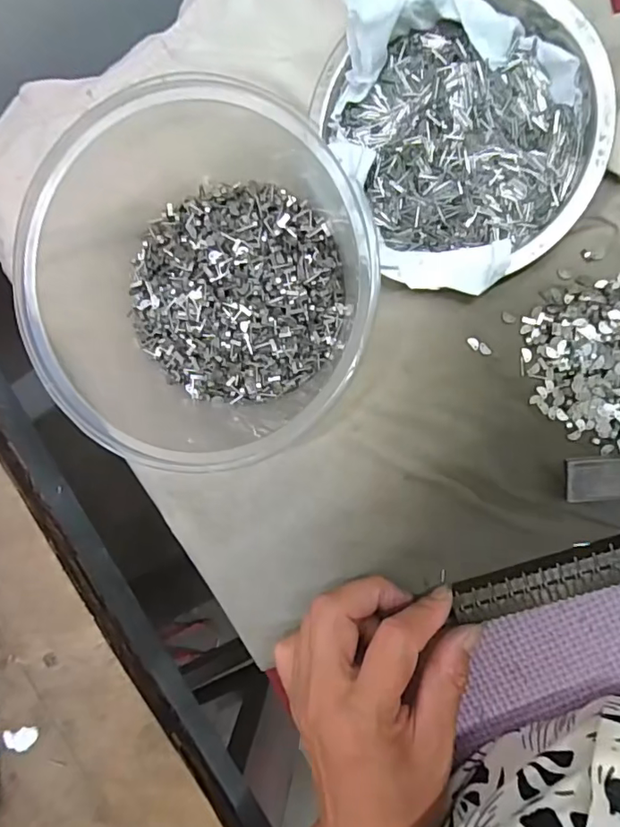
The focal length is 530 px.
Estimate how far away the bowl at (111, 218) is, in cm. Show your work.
Edges: (194, 73), (194, 471)
Real size ≈ 16.8 cm
Size in pixels = 471 − 73 = 398 px
Distance from the camera = focal length × real size / size in pixels = 530 × 16.8 / 398 = 22.4 cm
